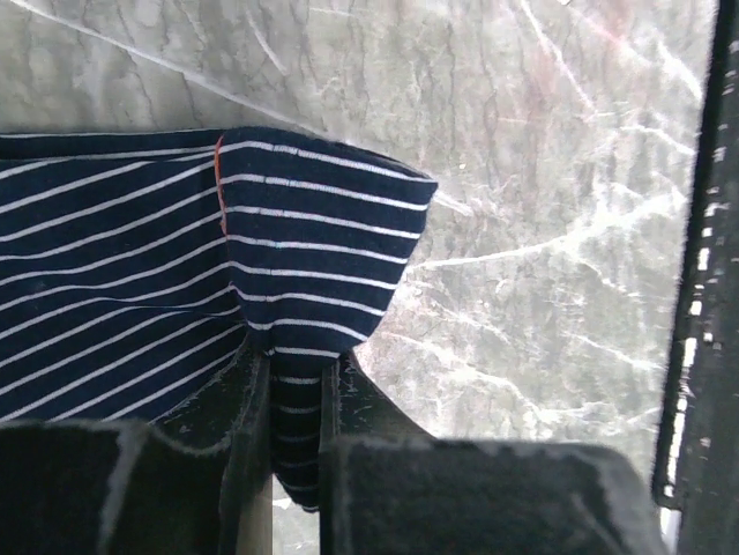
At what distance from the camera does the point at [298, 149] appear? No need to be exact. Write numbers in words.
Answer: Twelve centimetres.
what is distance of the point at [298, 111] to the camera
No need to be exact. Write numbers in words.
Answer: Fifteen centimetres.
Are the camera and the point at [695, 523] separated by more than 57 centimetres? Return a boolean.
Answer: False
What distance separates the point at [113, 377] from the camera? No need to be exact. Write numbers in words.
Answer: Thirteen centimetres.
How far off is the point at [224, 215] from whoever took this picture? No need to be exact. Write numbers in words.
Answer: Twelve centimetres.
How far off is the point at [236, 515] from whoever took this picture? No need to be exact. Write numbers in words.
Answer: Five centimetres.
Give the 3D distance separating the point at [448, 53] and the point at [113, 377]. No need to be exact. Write numbers in words.
Answer: Fourteen centimetres.
